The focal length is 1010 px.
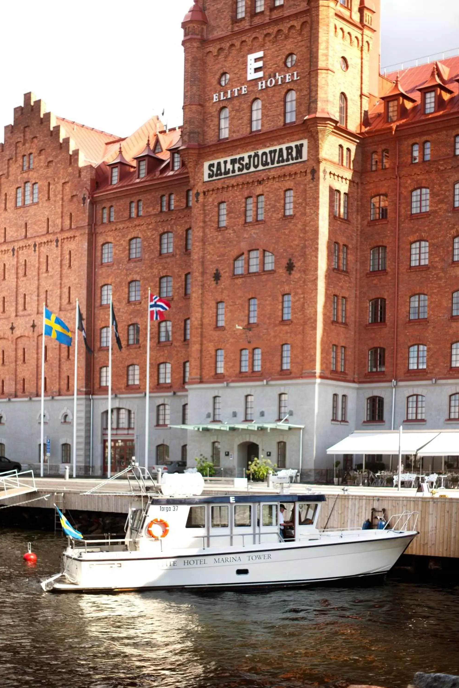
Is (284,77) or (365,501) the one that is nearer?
(365,501)

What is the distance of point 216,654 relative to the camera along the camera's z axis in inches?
1047

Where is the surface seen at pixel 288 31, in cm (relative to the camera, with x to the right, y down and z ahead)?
(369, -1968, 6323)

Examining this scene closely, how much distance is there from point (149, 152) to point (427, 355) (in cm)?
2849

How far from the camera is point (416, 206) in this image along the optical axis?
204 feet

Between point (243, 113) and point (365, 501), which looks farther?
point (243, 113)

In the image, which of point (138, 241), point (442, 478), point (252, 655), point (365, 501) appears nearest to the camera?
point (252, 655)

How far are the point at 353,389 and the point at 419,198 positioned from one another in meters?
12.5

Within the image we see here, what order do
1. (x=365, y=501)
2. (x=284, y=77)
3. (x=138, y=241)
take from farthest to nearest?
(x=138, y=241) > (x=284, y=77) > (x=365, y=501)

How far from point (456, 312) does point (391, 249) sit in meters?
6.00

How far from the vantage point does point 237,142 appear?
2550 inches

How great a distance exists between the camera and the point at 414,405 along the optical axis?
6088 centimetres

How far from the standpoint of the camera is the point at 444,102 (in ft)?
205

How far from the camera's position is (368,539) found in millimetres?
36936

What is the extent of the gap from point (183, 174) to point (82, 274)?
11.6 metres

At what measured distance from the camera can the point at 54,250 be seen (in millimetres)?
79560

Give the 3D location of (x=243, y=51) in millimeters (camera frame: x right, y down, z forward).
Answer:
(924, -19089, 65574)

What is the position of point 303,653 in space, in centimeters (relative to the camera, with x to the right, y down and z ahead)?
(196, 823, 2671)

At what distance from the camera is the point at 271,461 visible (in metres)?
61.4

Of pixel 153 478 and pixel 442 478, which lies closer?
pixel 442 478

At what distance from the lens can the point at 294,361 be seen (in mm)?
61657

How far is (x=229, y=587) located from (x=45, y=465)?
43480 millimetres

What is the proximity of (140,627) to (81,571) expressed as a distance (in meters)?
5.52
